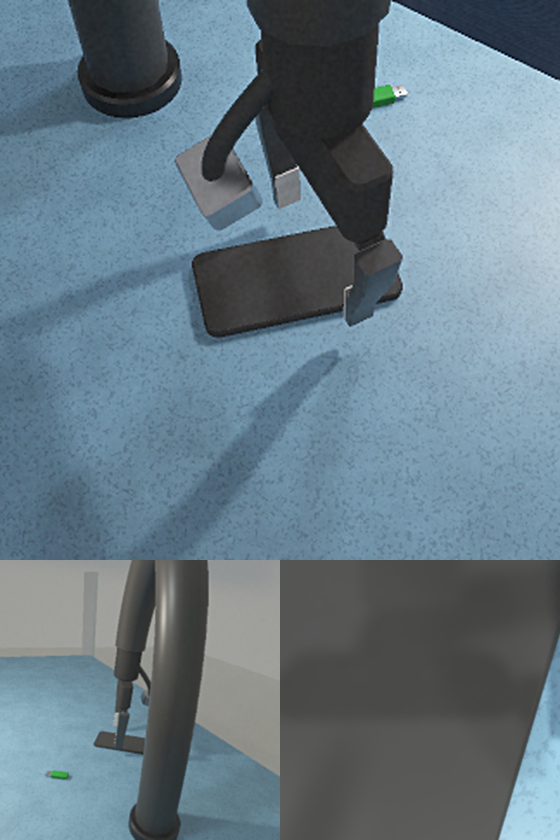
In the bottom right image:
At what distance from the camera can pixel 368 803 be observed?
5.02 inches

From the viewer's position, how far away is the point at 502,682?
0.120 meters

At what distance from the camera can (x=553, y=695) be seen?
12.9 centimetres

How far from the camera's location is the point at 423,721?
122 mm

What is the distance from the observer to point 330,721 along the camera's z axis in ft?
0.398

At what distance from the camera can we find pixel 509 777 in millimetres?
126

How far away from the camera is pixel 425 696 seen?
0.120m
